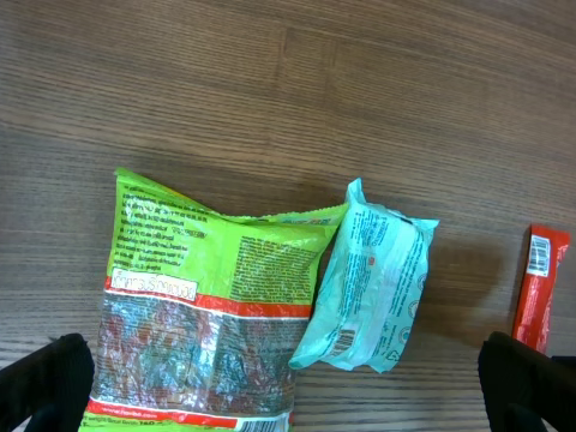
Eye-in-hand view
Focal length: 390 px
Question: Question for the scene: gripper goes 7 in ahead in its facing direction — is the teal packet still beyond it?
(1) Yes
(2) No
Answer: 2

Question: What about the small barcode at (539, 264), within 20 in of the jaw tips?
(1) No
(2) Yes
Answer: 2

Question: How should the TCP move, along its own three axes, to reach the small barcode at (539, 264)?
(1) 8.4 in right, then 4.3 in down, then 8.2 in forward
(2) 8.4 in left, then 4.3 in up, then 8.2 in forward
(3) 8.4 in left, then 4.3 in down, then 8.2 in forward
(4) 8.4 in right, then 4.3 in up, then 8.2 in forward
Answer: 1

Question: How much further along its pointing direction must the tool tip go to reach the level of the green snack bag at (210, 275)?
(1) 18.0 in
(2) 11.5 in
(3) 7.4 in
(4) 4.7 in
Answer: 4

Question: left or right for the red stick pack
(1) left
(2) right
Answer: 2

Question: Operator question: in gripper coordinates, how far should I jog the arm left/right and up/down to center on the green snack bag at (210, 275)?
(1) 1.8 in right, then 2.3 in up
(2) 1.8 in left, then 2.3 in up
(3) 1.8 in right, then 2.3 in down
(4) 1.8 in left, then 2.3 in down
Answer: 4

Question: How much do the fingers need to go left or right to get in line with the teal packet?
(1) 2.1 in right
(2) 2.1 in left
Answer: 1

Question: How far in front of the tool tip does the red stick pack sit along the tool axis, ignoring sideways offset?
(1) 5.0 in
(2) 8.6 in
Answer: 2

